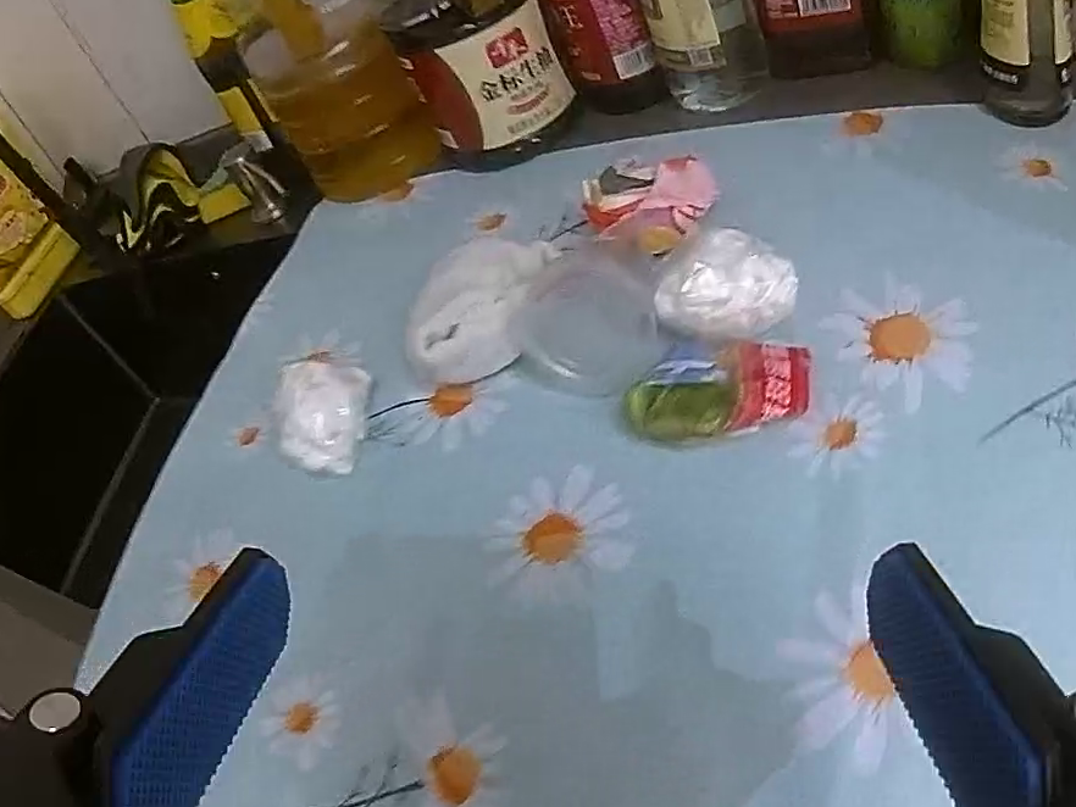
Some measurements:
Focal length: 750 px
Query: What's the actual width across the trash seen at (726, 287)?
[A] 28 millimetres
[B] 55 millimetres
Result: B
